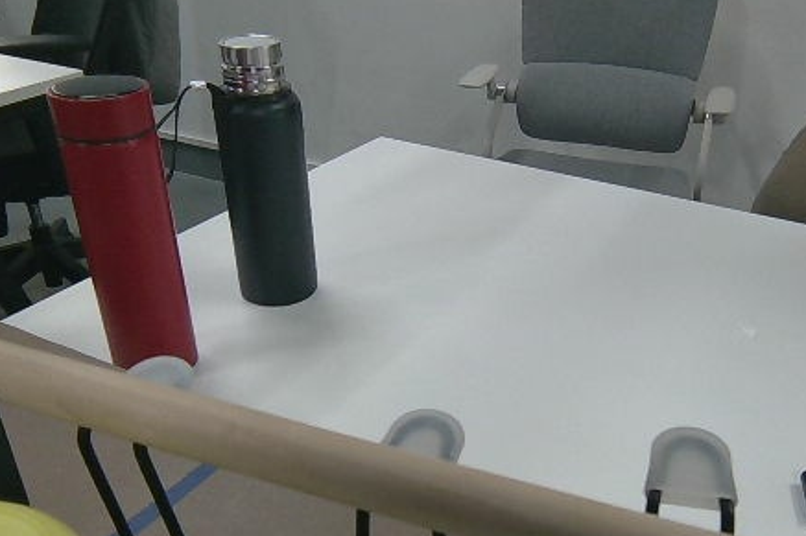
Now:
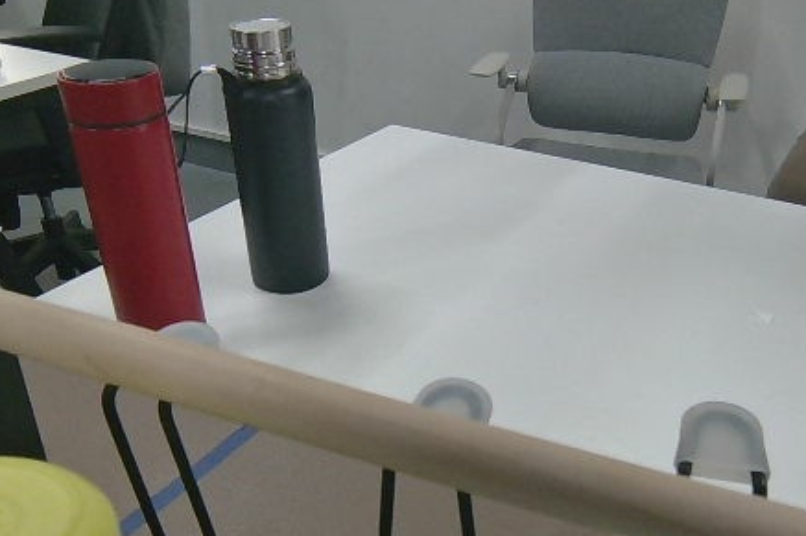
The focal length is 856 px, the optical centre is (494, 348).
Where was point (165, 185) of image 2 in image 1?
[153, 200]
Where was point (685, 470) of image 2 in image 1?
[654, 499]
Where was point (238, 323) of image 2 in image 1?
[226, 336]
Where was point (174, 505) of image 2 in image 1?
[154, 527]
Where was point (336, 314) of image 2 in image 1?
[323, 327]
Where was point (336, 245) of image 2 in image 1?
[324, 258]
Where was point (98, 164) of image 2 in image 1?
[87, 179]
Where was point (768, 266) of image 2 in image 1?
[751, 281]
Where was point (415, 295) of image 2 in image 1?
[402, 309]
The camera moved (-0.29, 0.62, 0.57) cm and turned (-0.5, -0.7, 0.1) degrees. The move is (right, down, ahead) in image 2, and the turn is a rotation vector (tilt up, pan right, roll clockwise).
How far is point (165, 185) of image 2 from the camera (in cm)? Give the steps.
Match in image 1: (153, 200)
Lens distortion: small
Without the rotation = (153, 200) rotated by (0.5, 0.7, -0.1) degrees = (164, 194)
Disparity in y = 194 - 185 = 9 px, too small to triangulate
Depth ≈ 60.1 cm
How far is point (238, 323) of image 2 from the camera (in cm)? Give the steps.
Match in image 1: (226, 336)
Lens distortion: small
Without the rotation = (226, 336) rotated by (0.5, 0.7, -0.1) degrees = (237, 329)
Disparity in y = 329 - 323 = 6 px, too small to triangulate
Depth ≈ 72.8 cm
